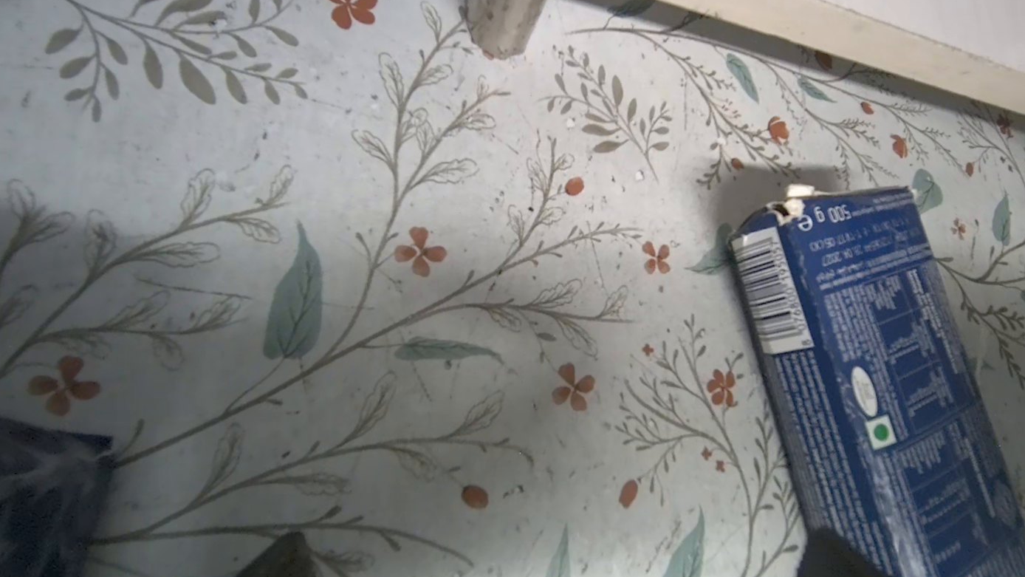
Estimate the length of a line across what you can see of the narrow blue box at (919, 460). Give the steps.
Physical size ≈ 7.1 cm
Endpoints: (800, 502), (994, 434)
Apparent size = √((994 − 800)² + (502 − 434)²) = 206 px
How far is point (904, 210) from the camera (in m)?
0.181
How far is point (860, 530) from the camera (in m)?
0.153
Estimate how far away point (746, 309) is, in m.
0.190
